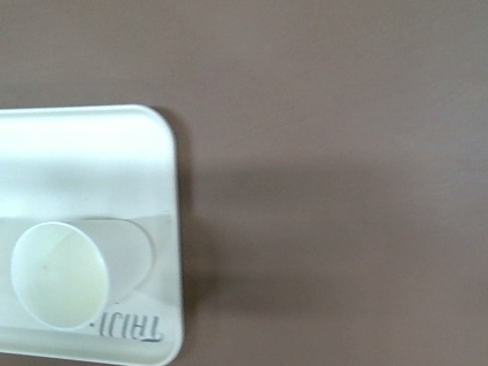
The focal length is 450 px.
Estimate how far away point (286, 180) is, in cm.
34.4
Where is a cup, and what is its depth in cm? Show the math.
Position in the image: (76, 269)
Edge pixels: (79, 221), (84, 325)
Apparent size = √((84 - 79)² + (325 - 221)²) = 104 px
True size ≈ 7.1 cm
Depth = focal length · true size / apparent size = 450 · 7.1 / 104 = 30.7 cm
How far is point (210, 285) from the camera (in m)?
0.37
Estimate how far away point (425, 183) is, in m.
0.32
